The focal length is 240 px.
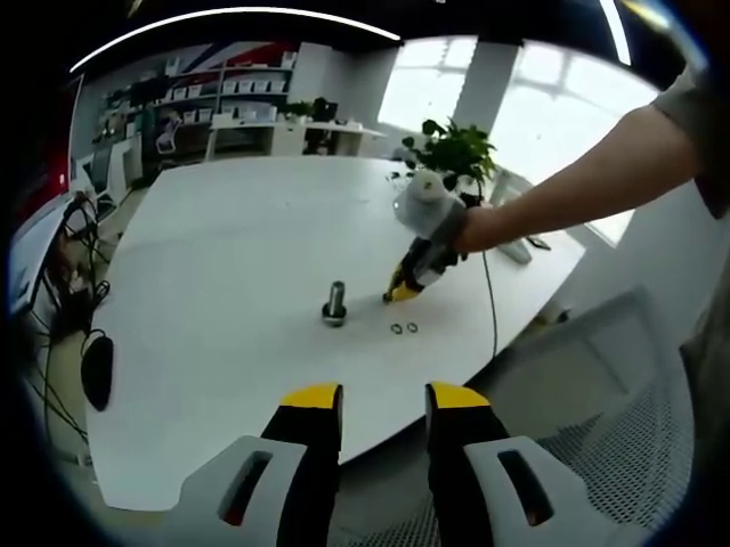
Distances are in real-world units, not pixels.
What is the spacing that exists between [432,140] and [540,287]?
75.8 cm

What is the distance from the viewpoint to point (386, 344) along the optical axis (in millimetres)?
338

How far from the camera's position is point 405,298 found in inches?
14.73

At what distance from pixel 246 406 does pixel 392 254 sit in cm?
40.9

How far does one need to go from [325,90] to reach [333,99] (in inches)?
11.30

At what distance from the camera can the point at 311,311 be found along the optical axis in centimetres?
35.1

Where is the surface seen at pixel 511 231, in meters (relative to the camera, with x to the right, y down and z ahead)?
(0.164, -0.058, 0.266)

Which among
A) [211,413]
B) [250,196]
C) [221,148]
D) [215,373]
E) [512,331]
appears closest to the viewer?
[211,413]

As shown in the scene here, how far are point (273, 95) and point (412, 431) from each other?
5.494 metres

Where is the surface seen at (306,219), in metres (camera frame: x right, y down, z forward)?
(-0.180, -0.144, 0.562)

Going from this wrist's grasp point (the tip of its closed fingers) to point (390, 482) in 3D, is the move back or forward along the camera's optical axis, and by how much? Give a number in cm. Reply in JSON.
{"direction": "forward", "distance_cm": 6.6}

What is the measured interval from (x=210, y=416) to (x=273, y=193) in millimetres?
632

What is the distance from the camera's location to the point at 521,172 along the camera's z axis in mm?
2543

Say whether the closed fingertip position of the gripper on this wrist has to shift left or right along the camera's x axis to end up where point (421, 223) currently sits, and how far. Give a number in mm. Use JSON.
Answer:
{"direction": "right", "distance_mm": 52}

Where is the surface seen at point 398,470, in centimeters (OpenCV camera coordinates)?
(2.1, 21.1, 20.4)

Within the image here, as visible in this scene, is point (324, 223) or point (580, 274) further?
point (580, 274)

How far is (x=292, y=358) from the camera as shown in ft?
0.925

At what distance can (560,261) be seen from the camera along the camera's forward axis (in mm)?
870

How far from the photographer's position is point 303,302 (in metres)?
0.360

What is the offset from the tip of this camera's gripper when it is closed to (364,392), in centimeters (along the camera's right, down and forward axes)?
(-1.6, 8.9, 14.8)

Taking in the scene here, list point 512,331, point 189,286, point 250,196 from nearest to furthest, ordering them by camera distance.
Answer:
point 189,286 < point 512,331 < point 250,196

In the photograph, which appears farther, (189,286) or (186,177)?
(186,177)

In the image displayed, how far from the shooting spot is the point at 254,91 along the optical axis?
3233mm

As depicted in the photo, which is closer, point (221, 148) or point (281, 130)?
point (281, 130)

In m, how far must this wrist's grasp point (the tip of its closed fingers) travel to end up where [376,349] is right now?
0.209

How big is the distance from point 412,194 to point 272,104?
17.227 ft

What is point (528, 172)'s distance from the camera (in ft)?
8.113
